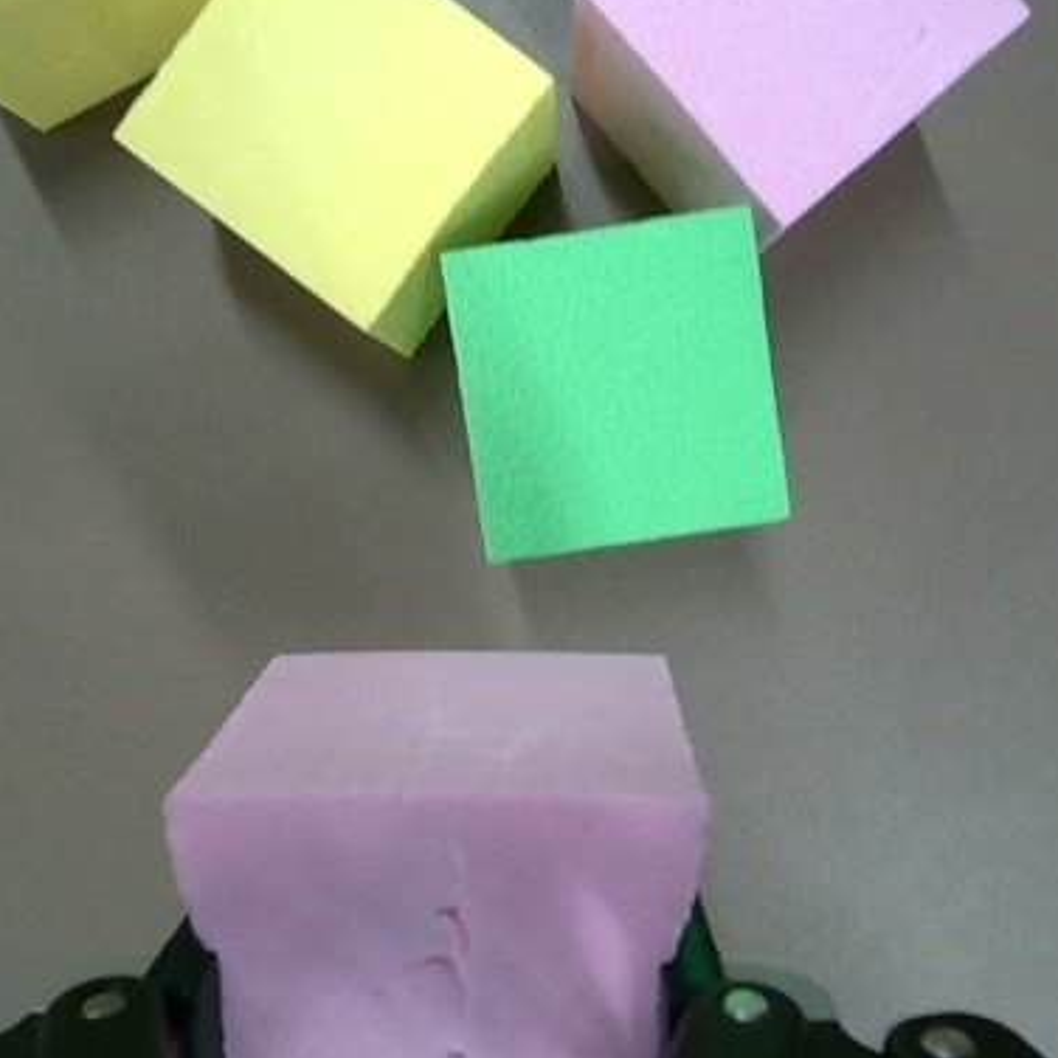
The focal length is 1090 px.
Which of the green block near (612, 347) or the pink block near (800, 1) sits with a smaller gap to the image's lower border?
the green block

Which vertical line of a 3x3 composition grid lies farther from the yellow cube near (336, 108): left or right?
right

In which direction, right or left, would the yellow cube near (336, 108) travel across the frame if it were brought toward the middle?
right

Suppose a robot labels objects in order along a horizontal pass, and the pink block near (800, 1) gets an earlier label than the green block near (612, 347). Did it start at the right or left?
right

